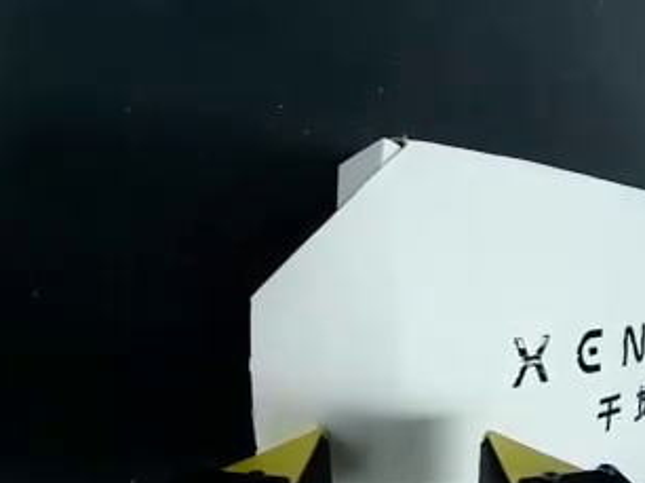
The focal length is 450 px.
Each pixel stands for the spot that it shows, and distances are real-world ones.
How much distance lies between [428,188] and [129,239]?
3.57 inches

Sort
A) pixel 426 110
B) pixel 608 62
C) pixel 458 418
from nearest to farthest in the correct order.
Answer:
pixel 458 418
pixel 426 110
pixel 608 62

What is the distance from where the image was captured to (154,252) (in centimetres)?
13.1

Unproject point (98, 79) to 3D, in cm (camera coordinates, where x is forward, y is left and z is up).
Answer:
(12.6, 7.5, 5.3)

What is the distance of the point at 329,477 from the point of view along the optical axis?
0.11 m

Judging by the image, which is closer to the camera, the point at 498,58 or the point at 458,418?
the point at 458,418

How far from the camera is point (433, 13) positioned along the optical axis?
157 millimetres

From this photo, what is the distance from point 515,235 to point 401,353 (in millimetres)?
51

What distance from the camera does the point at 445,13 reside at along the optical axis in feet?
0.52

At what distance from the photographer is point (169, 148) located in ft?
0.43

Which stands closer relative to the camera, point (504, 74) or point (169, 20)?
point (169, 20)

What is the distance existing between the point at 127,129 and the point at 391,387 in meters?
0.11

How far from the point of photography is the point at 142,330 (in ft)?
0.42

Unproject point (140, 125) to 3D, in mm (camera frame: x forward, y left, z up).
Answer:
(130, 59, 37)

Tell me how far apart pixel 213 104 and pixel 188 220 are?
0.04 m

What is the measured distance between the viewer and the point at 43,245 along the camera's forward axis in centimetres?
12.1

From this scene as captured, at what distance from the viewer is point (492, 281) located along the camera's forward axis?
0.13m

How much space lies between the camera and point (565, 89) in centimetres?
17.4

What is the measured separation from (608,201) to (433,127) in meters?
0.07

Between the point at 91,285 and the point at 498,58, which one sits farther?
the point at 498,58

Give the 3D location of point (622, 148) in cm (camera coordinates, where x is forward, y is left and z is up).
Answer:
(18.4, -14.8, 5.1)

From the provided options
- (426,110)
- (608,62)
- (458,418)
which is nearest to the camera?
(458,418)

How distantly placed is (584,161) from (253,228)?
0.15 metres
